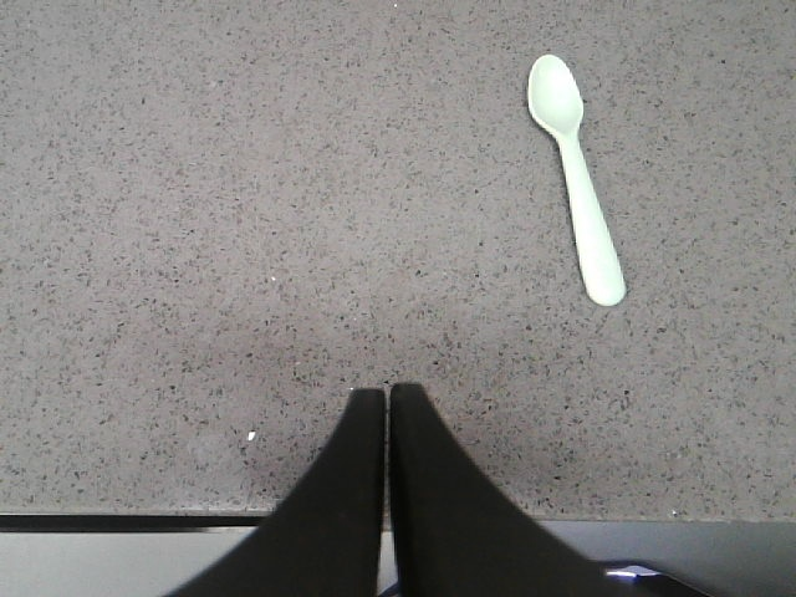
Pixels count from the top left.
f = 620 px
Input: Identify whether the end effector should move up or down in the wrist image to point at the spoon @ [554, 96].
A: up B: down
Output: A
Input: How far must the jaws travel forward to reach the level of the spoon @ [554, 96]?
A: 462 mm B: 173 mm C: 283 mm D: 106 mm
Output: C
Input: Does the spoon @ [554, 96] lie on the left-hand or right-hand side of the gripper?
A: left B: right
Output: B
